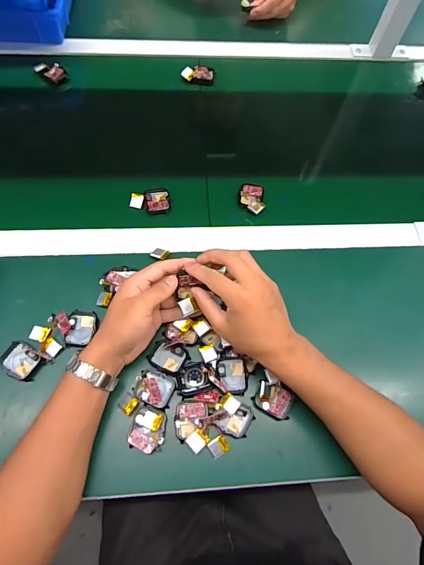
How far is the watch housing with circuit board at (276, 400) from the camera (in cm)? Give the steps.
Opposite edges: (255, 393), (291, 407)
Real span ≈ 4.7 cm
Apparent span = sqrt((291 - 255)^2 + (407 - 393)^2) = 39 px
Focal length ≈ 350 px
Distance = focal length * real span / apparent span = 350 * 4.7 / 39 = 42.2 cm
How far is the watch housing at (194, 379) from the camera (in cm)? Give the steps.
Opposite edges: (177, 383), (208, 375)
Real span ≈ 3.9 cm
Apparent span = sqrt((208 - 177)^2 + (383 - 375)^2) = 32 px
Distance = focal length * real span / apparent span = 350 * 3.9 / 32 = 42.7 cm
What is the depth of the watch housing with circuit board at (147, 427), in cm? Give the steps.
Opposite edges: (154, 408), (142, 452)
Real span ≈ 5.3 cm
Apparent span = sqrt((154 - 142)^2 + (452 - 408)^2) = 46 px
Distance = focal length * real span / apparent span = 350 * 5.3 / 46 = 40.3 cm
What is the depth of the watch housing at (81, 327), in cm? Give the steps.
Opposite edges: (81, 311), (81, 348)
Real span ≈ 4.8 cm
Apparent span = 348 - 311 = 37 px
Distance = focal length * real span / apparent span = 350 * 4.8 / 37 = 45.4 cm
